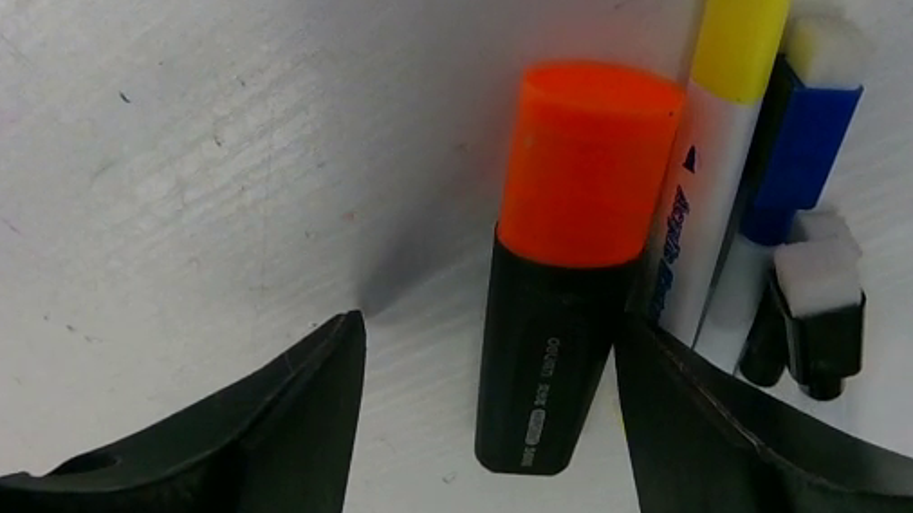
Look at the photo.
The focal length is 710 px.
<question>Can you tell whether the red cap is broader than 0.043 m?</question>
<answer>No</answer>
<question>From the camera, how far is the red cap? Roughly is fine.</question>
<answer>0.11 m</answer>
